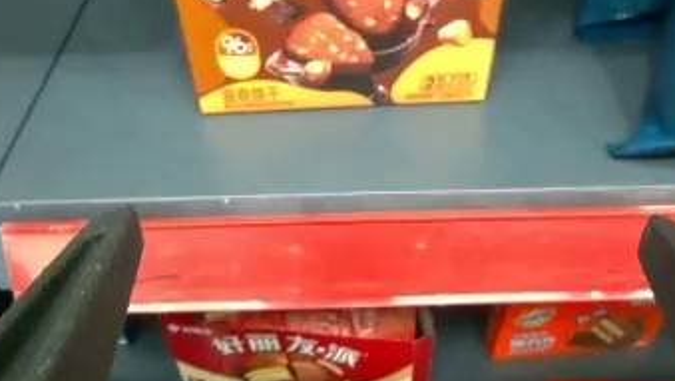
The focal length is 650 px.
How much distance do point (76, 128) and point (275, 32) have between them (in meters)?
0.103

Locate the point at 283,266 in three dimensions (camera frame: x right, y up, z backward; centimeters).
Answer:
(-2.2, -3.1, -26.8)

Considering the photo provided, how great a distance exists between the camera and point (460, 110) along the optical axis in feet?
1.009

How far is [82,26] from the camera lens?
0.371 metres

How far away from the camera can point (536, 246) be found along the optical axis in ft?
0.874

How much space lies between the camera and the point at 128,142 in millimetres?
295

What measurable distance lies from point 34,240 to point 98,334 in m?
0.185

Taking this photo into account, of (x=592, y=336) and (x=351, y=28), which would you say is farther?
(x=592, y=336)

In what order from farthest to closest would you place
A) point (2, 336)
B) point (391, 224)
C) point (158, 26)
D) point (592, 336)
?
1. point (592, 336)
2. point (158, 26)
3. point (391, 224)
4. point (2, 336)

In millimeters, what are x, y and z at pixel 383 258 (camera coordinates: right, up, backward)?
(19, -28, -268)

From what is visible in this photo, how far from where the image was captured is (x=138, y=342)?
682 mm

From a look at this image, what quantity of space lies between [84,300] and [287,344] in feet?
1.663

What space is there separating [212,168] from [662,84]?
0.633 ft

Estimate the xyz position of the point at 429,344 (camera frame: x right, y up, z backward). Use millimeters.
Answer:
(81, -137, -571)

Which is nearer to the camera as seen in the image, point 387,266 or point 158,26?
point 387,266

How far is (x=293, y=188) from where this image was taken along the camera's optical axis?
270 mm

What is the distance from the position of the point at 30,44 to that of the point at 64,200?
13.2 centimetres

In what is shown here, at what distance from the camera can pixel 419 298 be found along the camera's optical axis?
0.270 metres

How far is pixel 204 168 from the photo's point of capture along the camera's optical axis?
0.920 ft

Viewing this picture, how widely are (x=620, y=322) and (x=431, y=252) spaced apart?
45.1 centimetres

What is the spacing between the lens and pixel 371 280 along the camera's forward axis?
10.63 inches

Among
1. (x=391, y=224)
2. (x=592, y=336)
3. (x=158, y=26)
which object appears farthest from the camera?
(x=592, y=336)

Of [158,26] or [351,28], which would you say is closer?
[351,28]
